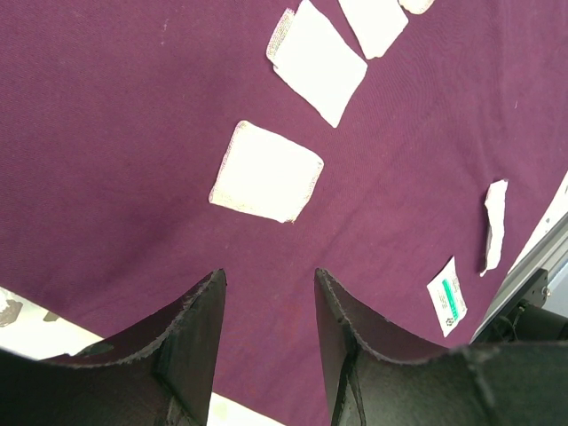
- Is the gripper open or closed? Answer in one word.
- Open
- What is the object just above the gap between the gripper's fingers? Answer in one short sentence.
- It is a flat, white, roughly square piece that looks like folded cloth.
- Give me the depth of pixel <438, 111>. Reply in plain English.
- It's 11.9 in away.
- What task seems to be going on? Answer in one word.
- Grasping
- what is distance of the point located at <446, 295> to the camera
Reply in plain English.
- Approximately 15.0 in.
